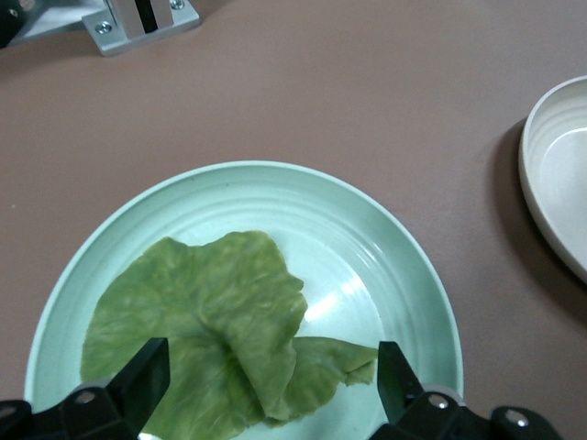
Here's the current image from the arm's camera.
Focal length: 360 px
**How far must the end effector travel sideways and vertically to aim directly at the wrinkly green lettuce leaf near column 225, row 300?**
left by 25 millimeters, up by 24 millimeters

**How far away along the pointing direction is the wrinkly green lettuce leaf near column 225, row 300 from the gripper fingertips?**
13 millimeters

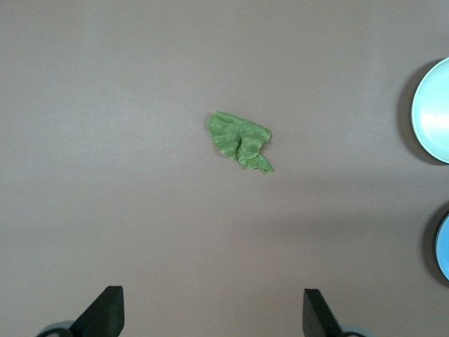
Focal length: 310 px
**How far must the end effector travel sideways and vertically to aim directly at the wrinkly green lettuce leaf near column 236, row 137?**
right by 16 millimeters, up by 121 millimeters

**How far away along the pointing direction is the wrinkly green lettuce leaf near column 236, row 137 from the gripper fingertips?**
413 millimeters

